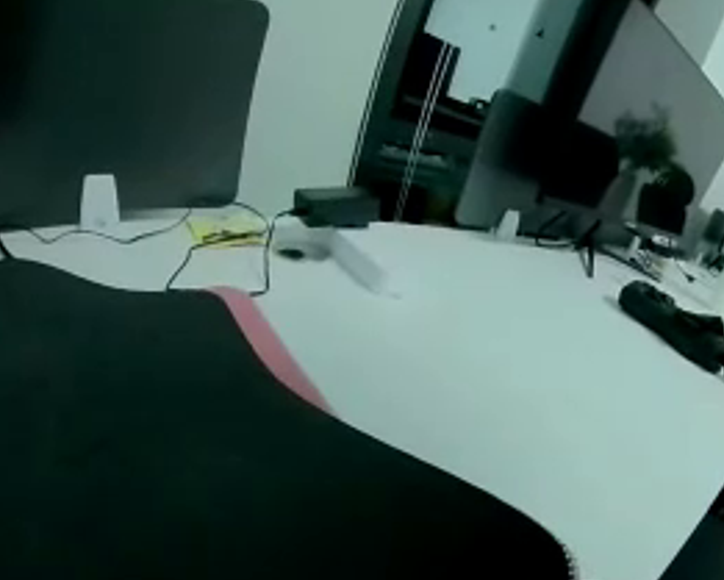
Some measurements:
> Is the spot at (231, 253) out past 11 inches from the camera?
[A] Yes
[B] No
A
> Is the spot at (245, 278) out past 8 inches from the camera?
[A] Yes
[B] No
A
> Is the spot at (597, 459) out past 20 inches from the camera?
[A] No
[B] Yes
A
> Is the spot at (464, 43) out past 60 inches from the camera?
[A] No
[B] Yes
A
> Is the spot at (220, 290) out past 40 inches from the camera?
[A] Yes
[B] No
B
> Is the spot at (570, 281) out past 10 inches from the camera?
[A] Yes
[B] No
A
